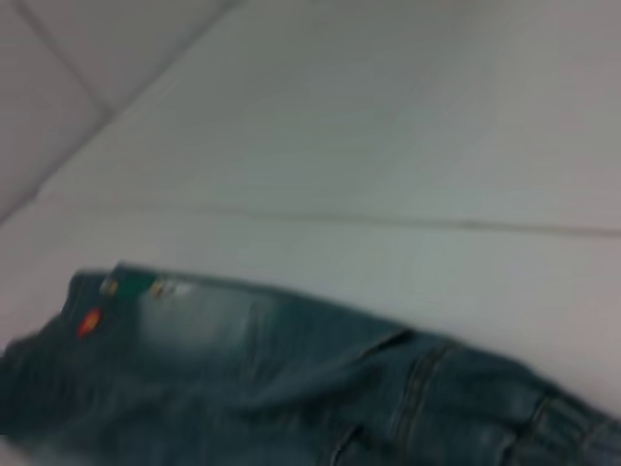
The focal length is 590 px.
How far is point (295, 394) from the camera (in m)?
0.38
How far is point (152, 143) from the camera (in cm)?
83.0
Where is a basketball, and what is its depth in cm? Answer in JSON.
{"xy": [90, 321], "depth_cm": 55.2}
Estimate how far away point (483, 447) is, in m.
0.30
